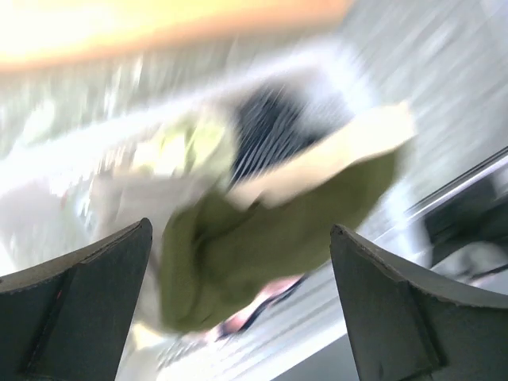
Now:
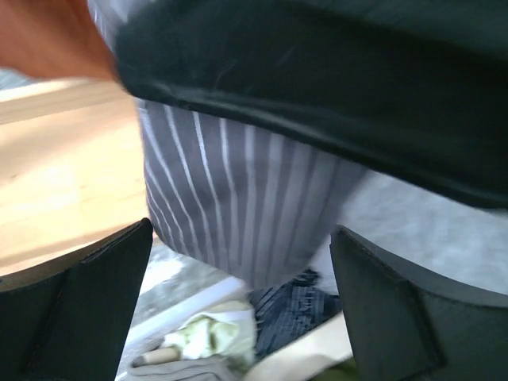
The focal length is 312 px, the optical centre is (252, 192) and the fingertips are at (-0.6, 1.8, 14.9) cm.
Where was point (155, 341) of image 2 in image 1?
[127, 151]
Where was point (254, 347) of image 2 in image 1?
[234, 164]
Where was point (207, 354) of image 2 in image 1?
[182, 169]
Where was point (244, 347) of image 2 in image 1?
[223, 165]
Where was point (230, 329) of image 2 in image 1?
[210, 140]
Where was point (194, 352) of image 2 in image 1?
[168, 168]
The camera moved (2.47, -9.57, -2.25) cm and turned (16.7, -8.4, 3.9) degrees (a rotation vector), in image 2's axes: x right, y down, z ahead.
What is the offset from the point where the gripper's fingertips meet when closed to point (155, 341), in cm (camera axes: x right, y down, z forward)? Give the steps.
Same point in image 1: (127, 151)
Lens distortion: small
Corrected for the turn = (127, 151) rotated by (-16.7, 8.4, -3.9) degrees = (178, 249)
Disparity in y = 249 - 341 = -92 px
Pixels from centre = 249 - 192 = 57 px
Depth = (focal length · move down - pixels from centre · move ahead) / disparity = (312 · (-9.57) - 57 · (-2.25)) / (-92) = (-2985.84 - (-128.25)) / (-92) = -2857.59 / (-92) = 31.1 cm
Right of the camera ≈ -9.8 cm
Down from the camera ≈ 15.0 cm
From the fingertips = (right, down, depth) - fingertips = (-9.8, 15.0, 31.1) - (-0.6, 1.8, 14.9) = (-9.2, 13.2, 16.2) cm
If I closed now, would that point be between the fingertips? no
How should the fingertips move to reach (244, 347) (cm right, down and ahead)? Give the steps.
Same point in image 1: (223, 165)
Lens distortion: small
Corrected for the turn = (223, 165) rotated by (-16.7, 8.4, -3.9) degrees = (270, 257)
Disparity in y = 257 - 347 = -90 px
Pixels from centre = 257 - 192 = 65 px
Depth = (focal length · move down - pixels from centre · move ahead) / disparity = (312 · (-9.57) - 65 · (-2.25)) / (-90) = (-2985.84 - (-146.25)) / (-90) = -2839.59 / (-90) = 31.6 cm
Right of the camera = (x - centre x) · depth / focal length = (244 - 252) · 31.6 / 312 = -0.8 cm
Down from the camera = (y - centre y) · depth / focal length = (347 - 192) · 31.6 / 312 = 15.7 cm
From the fingertips = (right, down, depth) - fingertips = (-0.8, 15.7, 31.6) - (-0.6, 1.8, 14.9) = (-0.2, 13.9, 16.7) cm
If I closed now, would that point be between the fingertips? no
